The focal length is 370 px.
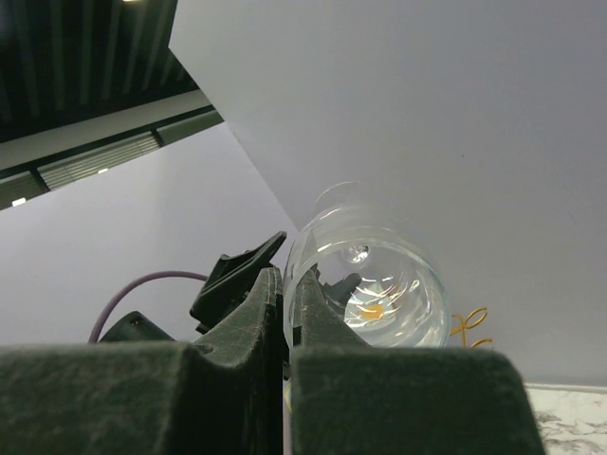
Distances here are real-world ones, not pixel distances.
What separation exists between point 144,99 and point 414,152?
2.945 m

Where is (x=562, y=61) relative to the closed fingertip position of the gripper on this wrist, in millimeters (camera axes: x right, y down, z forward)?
(334, -236, 321)

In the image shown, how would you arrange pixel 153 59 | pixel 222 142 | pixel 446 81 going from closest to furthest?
pixel 446 81 → pixel 222 142 → pixel 153 59

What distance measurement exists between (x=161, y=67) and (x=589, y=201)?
9.650ft

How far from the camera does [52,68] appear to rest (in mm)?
2155

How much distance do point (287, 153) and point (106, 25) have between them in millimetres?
1840

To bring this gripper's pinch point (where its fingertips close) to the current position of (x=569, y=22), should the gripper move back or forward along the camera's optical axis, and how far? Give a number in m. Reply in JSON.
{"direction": "forward", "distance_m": 0.298}

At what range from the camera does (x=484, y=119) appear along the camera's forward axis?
57.3cm

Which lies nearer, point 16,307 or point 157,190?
point 16,307

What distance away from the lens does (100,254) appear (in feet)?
2.832

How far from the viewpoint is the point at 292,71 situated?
0.799m

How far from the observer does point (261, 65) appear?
2.807 feet

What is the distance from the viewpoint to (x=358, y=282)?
0.194 m

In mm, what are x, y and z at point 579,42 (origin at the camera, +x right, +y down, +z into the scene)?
(335, -231, 451)

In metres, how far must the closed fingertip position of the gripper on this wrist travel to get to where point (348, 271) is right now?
0.054

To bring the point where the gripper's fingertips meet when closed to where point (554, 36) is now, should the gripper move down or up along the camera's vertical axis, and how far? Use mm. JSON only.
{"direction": "up", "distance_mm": 264}

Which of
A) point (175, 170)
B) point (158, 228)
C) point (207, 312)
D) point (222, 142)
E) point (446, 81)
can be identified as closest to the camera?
point (207, 312)

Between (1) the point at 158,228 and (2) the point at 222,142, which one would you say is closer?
(1) the point at 158,228

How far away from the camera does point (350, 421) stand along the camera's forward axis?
2.9 centimetres

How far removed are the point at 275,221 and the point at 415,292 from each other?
3.049 ft

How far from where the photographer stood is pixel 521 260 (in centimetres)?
65.5

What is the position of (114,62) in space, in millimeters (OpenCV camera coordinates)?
(-1259, -1103, 2408)

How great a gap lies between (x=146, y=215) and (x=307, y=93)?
501 millimetres

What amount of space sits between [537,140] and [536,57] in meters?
0.116

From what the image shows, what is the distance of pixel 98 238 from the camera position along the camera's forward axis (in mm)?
872

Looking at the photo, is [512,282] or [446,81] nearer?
[446,81]

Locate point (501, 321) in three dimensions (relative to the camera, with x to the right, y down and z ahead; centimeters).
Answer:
(39.9, 18.7, 75.5)
